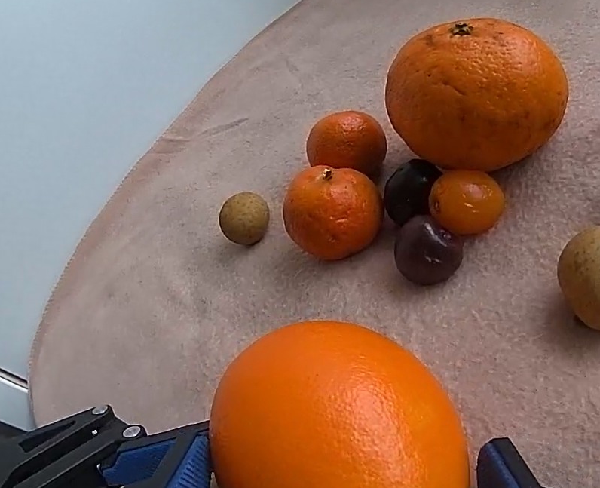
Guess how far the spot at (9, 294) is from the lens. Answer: Approx. 32.8 cm.
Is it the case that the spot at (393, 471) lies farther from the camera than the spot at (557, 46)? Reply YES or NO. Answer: NO.
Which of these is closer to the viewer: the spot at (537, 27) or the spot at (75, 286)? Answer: The spot at (537, 27).
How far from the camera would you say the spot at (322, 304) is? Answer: Approx. 18.4 cm.
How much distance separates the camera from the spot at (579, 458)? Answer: Approx. 9.9 cm.
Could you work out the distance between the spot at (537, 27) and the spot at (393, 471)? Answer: Approx. 23.8 cm.
